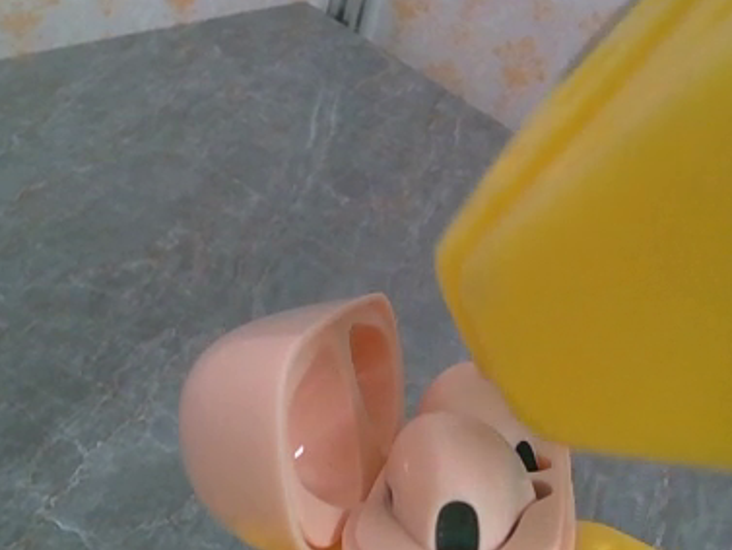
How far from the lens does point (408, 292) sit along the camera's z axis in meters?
0.487

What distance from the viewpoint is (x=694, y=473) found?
0.428 meters

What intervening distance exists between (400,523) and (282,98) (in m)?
0.591

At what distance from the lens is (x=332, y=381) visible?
0.079 m

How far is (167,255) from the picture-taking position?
0.462m

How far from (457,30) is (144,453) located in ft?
1.799

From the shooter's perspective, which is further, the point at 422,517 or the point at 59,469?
the point at 59,469

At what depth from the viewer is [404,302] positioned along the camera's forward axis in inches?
18.88

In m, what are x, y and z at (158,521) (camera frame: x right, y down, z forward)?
(-0.088, 0.106, 0.336)

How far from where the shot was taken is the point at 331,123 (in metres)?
0.620

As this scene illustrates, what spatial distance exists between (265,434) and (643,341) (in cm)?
3.2

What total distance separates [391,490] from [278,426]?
0.044 ft

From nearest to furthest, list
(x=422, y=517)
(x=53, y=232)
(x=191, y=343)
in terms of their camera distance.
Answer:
(x=422, y=517) < (x=191, y=343) < (x=53, y=232)

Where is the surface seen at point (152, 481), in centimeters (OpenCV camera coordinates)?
(-9.4, 9.2, 35.0)

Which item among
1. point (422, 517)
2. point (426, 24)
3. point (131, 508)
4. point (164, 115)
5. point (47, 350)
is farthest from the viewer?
point (426, 24)

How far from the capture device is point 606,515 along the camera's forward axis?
39.1 cm

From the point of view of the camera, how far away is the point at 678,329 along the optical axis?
0.045 meters

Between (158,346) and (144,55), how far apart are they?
0.309 m

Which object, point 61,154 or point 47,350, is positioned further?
point 61,154

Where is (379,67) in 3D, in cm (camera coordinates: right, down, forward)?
(1.4, -19.3, 71.6)

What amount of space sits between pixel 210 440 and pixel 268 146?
51.9 cm

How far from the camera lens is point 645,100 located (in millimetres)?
45

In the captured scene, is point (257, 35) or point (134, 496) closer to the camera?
point (134, 496)
